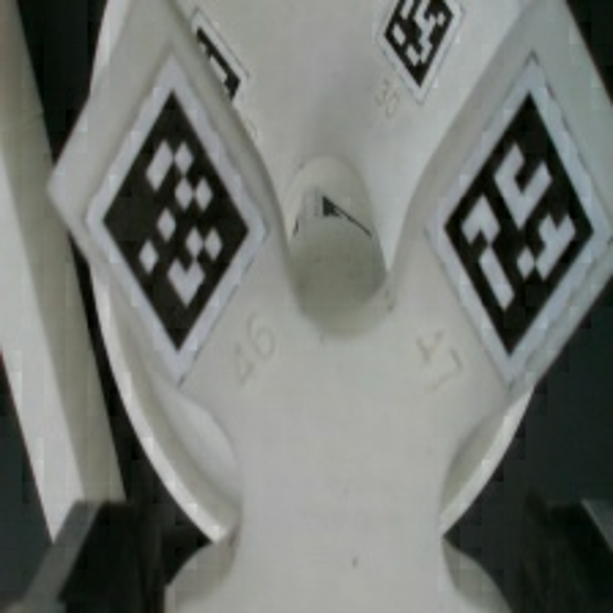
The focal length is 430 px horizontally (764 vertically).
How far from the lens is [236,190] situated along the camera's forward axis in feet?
0.260

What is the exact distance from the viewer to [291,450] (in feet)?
0.280

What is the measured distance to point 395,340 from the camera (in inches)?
3.27

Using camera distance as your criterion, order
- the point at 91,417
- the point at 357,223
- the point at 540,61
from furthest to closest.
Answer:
1. the point at 91,417
2. the point at 357,223
3. the point at 540,61

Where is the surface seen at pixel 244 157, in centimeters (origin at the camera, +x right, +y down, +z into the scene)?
(-1.2, -1.5, 7.9)

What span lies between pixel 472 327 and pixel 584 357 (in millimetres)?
167

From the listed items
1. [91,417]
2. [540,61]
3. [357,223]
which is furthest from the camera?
[91,417]

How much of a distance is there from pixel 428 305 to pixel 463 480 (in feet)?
0.484

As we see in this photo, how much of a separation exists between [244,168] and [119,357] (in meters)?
0.143

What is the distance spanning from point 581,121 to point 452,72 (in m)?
0.111

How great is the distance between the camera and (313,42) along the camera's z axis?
18.0 centimetres

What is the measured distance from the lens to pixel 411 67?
182 mm

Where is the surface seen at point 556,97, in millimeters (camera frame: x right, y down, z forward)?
(43, -20, 76)

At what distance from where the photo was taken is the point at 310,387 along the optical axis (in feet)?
0.275

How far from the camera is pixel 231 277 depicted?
0.267 ft

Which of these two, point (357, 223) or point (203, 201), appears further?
point (357, 223)

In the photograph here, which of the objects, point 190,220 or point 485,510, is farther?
point 485,510

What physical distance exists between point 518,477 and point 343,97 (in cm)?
14.5

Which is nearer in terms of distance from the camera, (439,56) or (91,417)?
(439,56)

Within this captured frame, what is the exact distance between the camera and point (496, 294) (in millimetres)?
81

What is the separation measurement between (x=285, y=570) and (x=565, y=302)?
6.1 cm

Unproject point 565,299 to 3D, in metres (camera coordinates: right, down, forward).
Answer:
(0.047, 0.000, 0.081)

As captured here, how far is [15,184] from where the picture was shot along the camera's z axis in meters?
0.177
